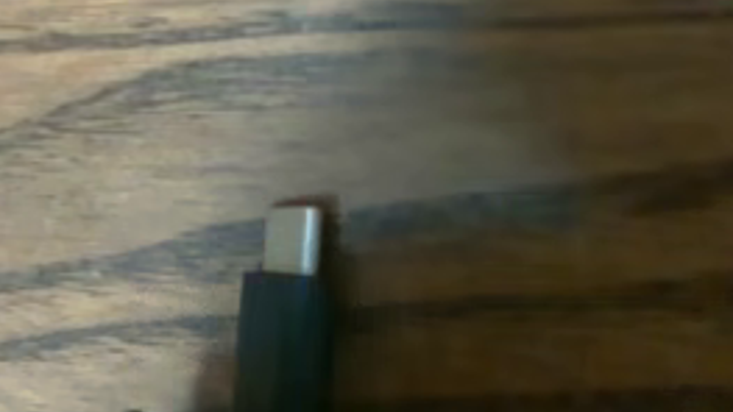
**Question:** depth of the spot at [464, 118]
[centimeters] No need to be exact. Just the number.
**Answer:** 9

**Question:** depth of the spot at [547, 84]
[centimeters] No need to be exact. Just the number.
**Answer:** 9

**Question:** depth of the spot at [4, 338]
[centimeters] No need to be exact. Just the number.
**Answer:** 12

